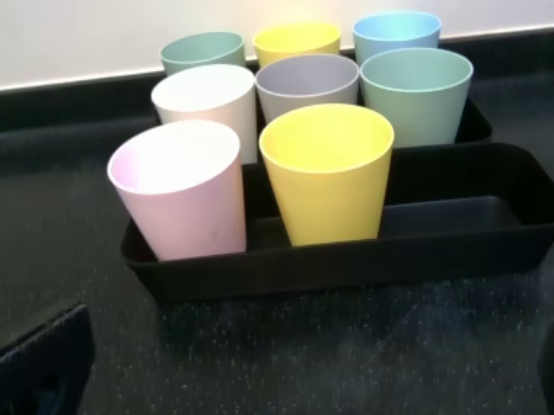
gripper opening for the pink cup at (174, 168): 6.4 cm
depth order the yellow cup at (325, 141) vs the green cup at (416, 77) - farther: The green cup
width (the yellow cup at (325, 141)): 6.4 cm
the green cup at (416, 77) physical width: 6.8 cm
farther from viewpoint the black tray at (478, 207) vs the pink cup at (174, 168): The black tray
